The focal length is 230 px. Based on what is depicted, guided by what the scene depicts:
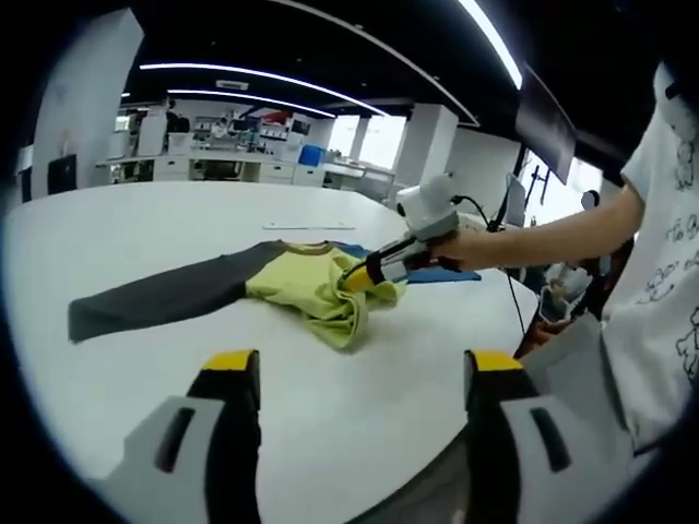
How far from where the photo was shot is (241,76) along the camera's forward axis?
3880 millimetres

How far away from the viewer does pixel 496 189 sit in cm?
434.4

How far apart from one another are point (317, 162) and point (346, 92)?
351.6 centimetres

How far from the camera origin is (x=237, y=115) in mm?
4942

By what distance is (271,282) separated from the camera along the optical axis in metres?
0.34

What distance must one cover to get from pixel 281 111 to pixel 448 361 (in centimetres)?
703.0

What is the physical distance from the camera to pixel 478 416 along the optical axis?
6.3 centimetres

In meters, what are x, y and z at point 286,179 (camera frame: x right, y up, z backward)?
(-0.812, 0.850, -2.403)

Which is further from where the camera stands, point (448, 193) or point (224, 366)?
point (448, 193)

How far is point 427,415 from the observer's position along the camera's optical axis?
20.5 centimetres

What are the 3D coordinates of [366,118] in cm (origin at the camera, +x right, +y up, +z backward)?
(20.8, 381.5, -561.6)

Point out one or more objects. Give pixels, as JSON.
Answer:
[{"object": "big round white table", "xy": [132, 229]}]

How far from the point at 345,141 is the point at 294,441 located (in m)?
6.61

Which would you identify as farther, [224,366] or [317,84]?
[317,84]

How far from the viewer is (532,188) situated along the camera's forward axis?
5.072ft

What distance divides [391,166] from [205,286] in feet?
18.95

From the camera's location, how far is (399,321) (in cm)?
36.0

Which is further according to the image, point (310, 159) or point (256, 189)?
point (310, 159)
